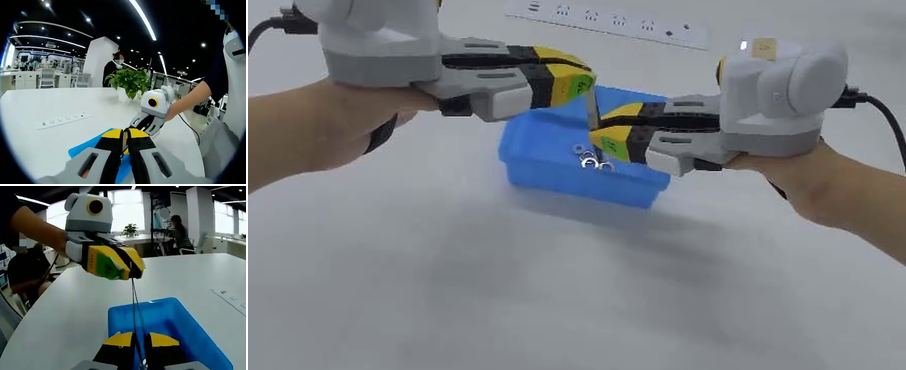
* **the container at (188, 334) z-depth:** 6.0 inches.
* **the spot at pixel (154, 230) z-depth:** 67.4 inches.
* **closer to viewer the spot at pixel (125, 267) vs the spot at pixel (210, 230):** The spot at pixel (125, 267).
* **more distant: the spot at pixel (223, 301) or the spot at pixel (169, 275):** The spot at pixel (169, 275).
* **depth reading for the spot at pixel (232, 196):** 95.3 inches.
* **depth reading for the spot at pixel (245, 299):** 8.1 inches.
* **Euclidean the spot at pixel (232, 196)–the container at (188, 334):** 220.0 inches.
